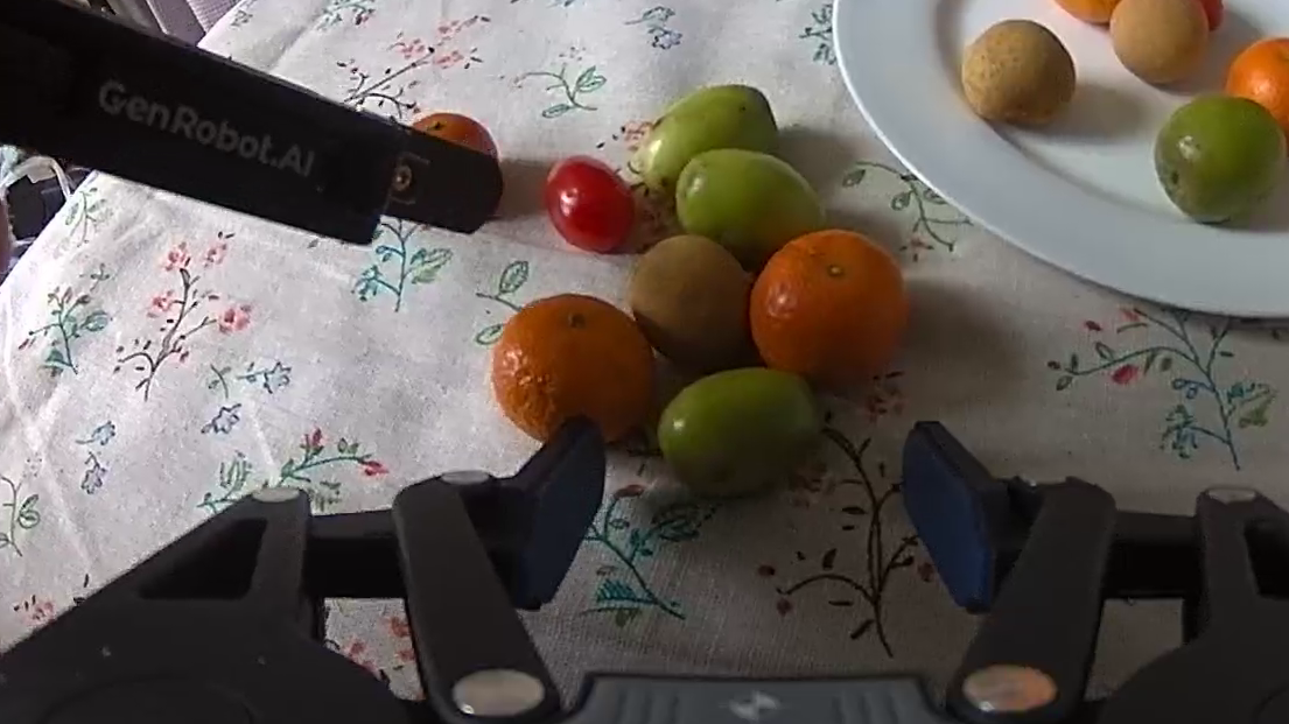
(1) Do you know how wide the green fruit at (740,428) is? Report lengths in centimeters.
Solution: approximately 3.1 centimeters
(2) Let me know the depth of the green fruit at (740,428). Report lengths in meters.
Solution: approximately 0.156 meters
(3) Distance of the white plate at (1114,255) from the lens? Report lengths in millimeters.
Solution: approximately 182 millimeters
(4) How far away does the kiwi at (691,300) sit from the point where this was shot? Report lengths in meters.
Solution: approximately 0.178 meters
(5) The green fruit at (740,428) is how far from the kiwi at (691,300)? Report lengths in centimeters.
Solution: approximately 3.3 centimeters
